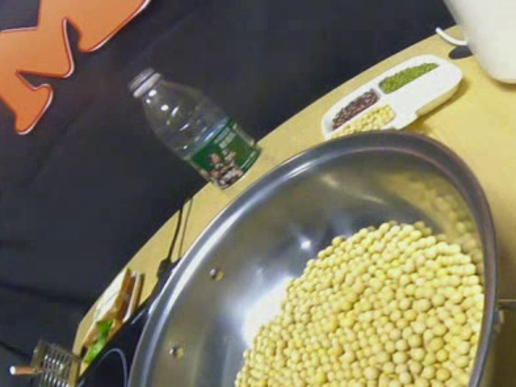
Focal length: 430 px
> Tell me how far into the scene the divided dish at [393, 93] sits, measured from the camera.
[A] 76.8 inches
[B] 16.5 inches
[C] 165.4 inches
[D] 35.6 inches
B
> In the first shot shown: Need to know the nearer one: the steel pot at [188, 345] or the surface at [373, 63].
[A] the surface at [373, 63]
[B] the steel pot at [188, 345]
B
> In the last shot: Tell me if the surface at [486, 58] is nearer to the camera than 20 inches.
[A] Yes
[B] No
A
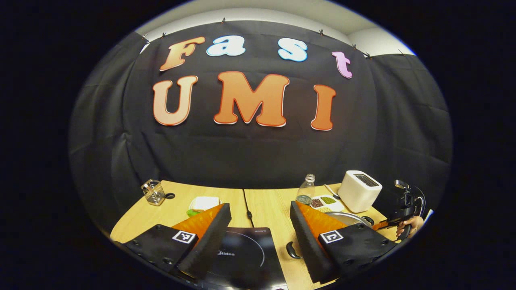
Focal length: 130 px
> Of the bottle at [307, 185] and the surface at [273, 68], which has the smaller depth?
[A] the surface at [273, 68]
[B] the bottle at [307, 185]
B
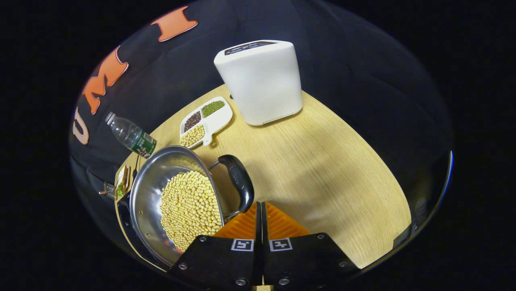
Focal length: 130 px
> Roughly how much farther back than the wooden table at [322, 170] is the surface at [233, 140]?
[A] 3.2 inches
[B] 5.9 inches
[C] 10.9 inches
A
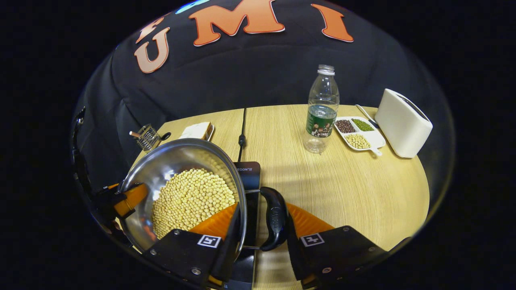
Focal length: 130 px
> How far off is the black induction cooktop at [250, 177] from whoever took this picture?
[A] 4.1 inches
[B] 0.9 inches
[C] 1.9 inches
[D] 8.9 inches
D
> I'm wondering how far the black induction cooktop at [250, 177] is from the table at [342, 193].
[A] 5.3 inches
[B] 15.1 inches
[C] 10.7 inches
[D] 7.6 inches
D
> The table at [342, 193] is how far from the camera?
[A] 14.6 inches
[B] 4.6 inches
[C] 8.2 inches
C
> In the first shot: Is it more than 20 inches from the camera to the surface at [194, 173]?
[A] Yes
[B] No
A
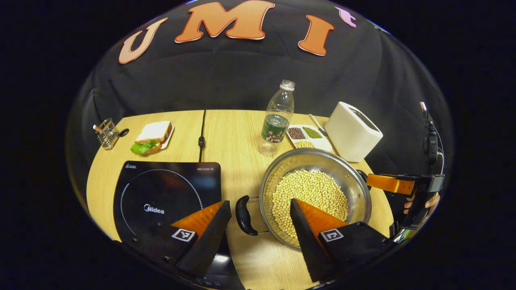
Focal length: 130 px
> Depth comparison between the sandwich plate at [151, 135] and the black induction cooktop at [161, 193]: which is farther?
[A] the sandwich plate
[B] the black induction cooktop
A
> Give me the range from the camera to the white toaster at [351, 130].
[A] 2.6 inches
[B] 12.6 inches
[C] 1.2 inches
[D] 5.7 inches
B
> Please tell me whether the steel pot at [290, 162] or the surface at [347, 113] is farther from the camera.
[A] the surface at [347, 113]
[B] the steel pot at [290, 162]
A
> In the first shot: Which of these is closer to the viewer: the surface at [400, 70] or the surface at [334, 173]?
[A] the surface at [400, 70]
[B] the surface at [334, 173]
B
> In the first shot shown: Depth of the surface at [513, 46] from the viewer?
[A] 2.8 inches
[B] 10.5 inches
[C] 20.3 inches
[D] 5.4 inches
B
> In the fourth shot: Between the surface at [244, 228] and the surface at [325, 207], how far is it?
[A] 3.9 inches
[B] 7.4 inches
B
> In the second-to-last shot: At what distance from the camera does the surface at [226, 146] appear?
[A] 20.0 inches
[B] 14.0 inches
B
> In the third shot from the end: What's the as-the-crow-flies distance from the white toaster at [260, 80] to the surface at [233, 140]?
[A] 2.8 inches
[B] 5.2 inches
B
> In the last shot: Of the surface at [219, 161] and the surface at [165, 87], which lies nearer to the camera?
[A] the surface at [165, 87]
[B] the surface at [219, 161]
B
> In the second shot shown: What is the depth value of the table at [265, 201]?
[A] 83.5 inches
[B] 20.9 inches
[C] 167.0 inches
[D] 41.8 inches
B
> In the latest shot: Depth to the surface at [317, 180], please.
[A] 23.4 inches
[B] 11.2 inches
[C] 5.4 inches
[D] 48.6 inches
B
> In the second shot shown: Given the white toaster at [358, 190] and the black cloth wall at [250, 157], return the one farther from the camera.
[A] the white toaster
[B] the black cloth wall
B
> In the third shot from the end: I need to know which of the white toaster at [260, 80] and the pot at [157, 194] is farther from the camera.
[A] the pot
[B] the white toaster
A
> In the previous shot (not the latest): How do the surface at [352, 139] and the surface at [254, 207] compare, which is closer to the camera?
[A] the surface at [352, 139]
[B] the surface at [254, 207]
B
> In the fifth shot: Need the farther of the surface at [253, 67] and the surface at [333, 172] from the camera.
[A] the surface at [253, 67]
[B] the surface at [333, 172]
A
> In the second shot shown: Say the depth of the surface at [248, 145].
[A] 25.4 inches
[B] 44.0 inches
A
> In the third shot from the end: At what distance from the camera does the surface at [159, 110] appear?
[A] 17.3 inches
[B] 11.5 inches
A
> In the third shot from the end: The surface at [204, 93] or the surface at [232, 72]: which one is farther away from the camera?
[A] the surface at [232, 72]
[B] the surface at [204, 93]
B
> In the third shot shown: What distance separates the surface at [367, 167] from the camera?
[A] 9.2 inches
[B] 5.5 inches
B
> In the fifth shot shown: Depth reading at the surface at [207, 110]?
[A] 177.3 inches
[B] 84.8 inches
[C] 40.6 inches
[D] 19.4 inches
D
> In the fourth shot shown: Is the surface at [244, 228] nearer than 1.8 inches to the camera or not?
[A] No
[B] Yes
A
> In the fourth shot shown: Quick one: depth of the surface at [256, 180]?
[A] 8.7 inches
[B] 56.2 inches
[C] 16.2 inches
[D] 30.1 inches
A
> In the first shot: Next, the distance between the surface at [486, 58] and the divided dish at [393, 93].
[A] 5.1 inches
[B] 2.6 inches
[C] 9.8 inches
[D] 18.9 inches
A
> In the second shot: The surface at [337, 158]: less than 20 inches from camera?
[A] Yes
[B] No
B
